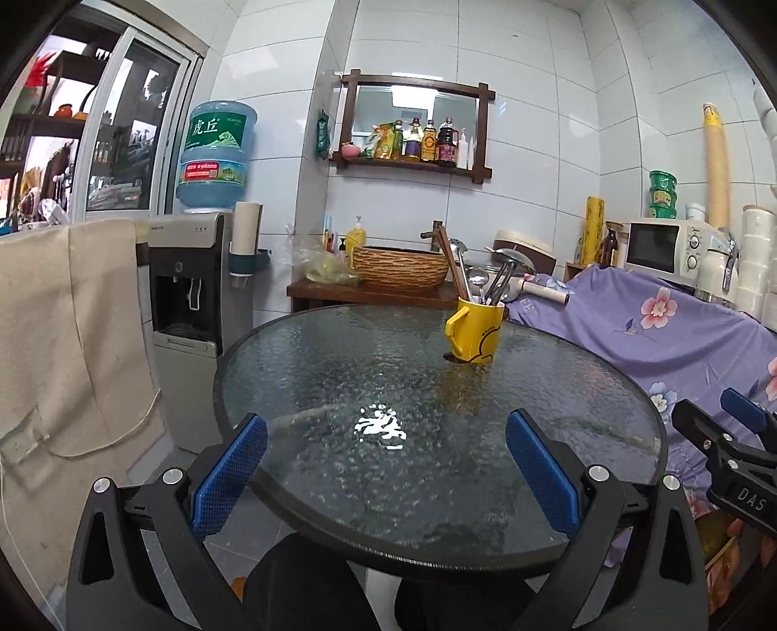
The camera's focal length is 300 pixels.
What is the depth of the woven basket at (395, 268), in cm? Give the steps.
Actual size ≈ 13.5 cm
Opposite edges: (398, 287), (401, 249)
Size in pixels = √((401 - 398)² + (287 - 249)²) = 38 px
Distance from the camera = focal length · actual size / size in pixels = 300 · 13.5 / 38 = 106.6 cm
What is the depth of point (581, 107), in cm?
108.9
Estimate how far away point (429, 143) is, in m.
1.171
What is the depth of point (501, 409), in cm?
36.0
